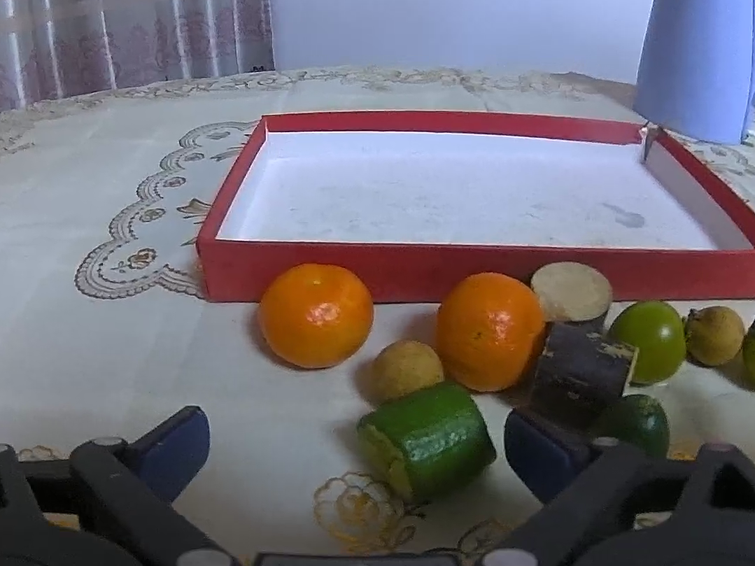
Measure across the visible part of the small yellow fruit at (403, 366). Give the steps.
Physical size ≈ 2.5 cm
Opposite edges: (371, 380), (436, 354)
Size in the image = √((436 - 371)² + (380 - 354)²) = 70 px
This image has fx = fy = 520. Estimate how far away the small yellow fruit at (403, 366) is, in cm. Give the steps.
Depth = focal length × physical size / size in the image = 520 × 2.5 / 70 = 18.6 cm
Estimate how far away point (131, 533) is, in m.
0.07
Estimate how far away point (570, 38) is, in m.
1.03
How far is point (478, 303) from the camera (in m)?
0.18
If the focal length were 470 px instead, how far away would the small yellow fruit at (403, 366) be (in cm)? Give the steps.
Depth = focal length × physical size / size in the image = 470 × 2.5 / 70 = 16.8 cm
